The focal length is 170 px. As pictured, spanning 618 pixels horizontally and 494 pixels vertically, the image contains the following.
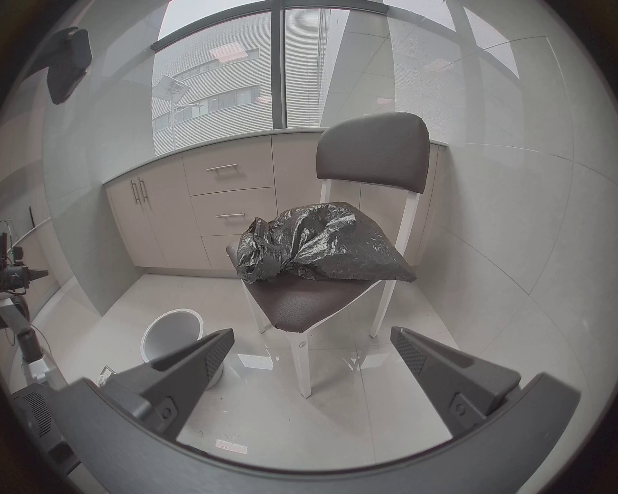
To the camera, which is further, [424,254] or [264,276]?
[424,254]

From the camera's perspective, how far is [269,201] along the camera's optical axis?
73.1 cm

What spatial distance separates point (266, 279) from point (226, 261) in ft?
2.332

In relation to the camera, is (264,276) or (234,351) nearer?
(264,276)

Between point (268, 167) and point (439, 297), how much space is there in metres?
1.031

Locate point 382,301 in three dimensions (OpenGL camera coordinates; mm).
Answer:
(273, -196, -565)

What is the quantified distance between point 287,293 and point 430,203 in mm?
838

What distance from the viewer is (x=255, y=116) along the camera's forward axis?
936 millimetres

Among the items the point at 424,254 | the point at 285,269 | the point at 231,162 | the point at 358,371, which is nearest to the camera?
the point at 285,269

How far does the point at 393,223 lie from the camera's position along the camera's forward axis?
763 millimetres

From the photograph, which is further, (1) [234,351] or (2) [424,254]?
(2) [424,254]

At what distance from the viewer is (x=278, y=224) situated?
474mm

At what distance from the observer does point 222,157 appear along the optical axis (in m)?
0.626

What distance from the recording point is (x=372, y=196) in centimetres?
70.8

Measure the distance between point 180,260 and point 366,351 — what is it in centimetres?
114.5

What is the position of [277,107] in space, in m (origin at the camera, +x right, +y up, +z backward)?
(-0.191, 0.882, -0.849)

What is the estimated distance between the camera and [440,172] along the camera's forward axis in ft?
2.100

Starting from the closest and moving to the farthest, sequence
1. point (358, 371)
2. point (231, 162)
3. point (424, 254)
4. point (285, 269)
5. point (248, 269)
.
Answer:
point (248, 269) → point (285, 269) → point (358, 371) → point (231, 162) → point (424, 254)

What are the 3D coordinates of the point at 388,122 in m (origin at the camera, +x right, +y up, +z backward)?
(0.205, 0.319, -0.337)

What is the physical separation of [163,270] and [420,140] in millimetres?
1589

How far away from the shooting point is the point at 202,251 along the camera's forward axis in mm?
866

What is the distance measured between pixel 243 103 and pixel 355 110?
76.5 centimetres

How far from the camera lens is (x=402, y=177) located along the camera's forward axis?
14.08 inches
